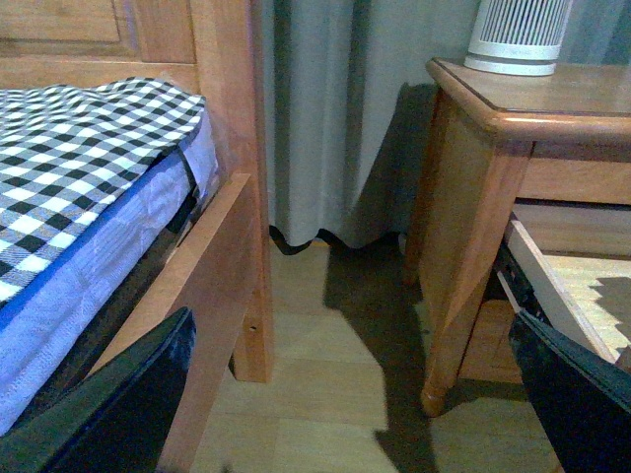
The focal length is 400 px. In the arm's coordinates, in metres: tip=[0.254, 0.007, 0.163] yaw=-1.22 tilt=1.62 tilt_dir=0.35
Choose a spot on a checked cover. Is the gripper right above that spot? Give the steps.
Checked cover: at (78, 147)
Spot straight below the gripper: below the image
Offset right in the image ≈ -0.171 m
Offset up in the image ≈ 0.187 m
Image right, in the arm's axes = (cos(yaw), sin(yaw)) = (cos(-1.22), sin(-1.22)) = (0.344, -0.939)
Image up, in the arm's axes = (-sin(yaw), cos(yaw)) = (0.939, 0.344)
Move = offset right * image right + offset up * image up = -0.171 * (0.344, -0.939) + 0.187 * (0.939, 0.344) = (0.117, 0.225) m
New position = tip + move = (0.254, 0.007) + (0.117, 0.225) = (0.371, 0.232) m
Distance to move = sqrt(0.117^2 + 0.225^2) = 0.254 m
Lined up (within 0.02 m)? 0.254 >= 0.02, so no
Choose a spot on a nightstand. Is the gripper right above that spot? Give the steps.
Nightstand: at (493, 176)
Spot straight below the gripper: below the image
Offset right in the image ≈ 0.178 m
Offset up in the image ≈ 0.308 m
Image right, in the arm's axes = (cos(yaw), sin(yaw)) = (cos(-1.22), sin(-1.22)) = (0.344, -0.939)
Image up, in the arm's axes = (-sin(yaw), cos(yaw)) = (0.939, 0.344)
Move = offset right * image right + offset up * image up = 0.178 * (0.344, -0.939) + 0.308 * (0.939, 0.344) = (0.350, -0.061) m
New position = tip + move = (0.254, 0.007) + (0.350, -0.061) = (0.604, -0.054) m
Distance to move = sqrt(0.350^2 + (-0.061)^2) = 0.355 m
Lined up (within 0.02 m)? 0.355 >= 0.02, so no
